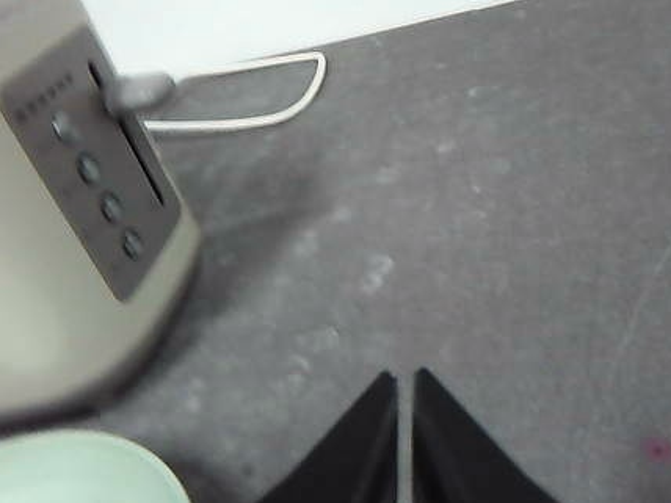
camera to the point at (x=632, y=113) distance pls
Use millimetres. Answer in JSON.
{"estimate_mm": 431}

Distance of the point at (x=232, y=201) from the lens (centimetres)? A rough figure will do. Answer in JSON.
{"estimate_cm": 50}

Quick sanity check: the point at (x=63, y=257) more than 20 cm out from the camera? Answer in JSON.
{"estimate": true}

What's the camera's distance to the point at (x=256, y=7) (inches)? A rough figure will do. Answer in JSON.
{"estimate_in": 29}

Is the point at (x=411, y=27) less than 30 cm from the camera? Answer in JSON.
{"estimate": false}

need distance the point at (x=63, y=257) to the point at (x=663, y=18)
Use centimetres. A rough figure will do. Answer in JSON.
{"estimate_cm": 47}

